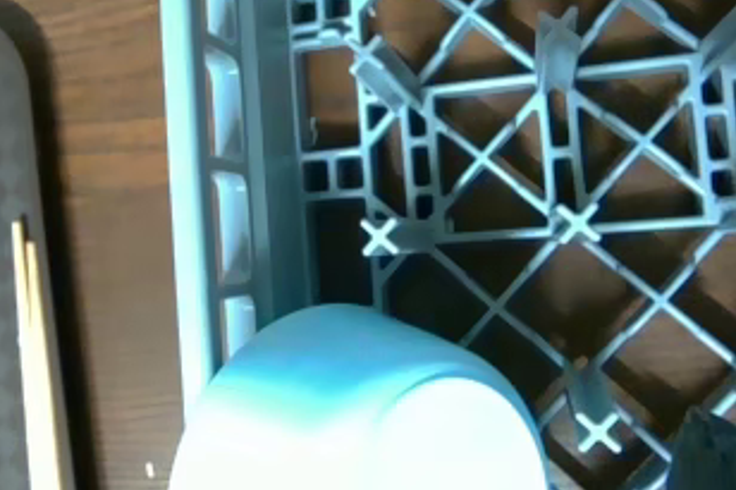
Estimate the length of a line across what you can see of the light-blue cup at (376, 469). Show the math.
Real size ~ 10.6 cm
Opposite edges: (173, 469), (543, 469)
Apparent size = 543 - 173 = 370 px
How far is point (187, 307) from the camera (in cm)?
22.6
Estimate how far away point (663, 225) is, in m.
0.262
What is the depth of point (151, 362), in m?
0.338
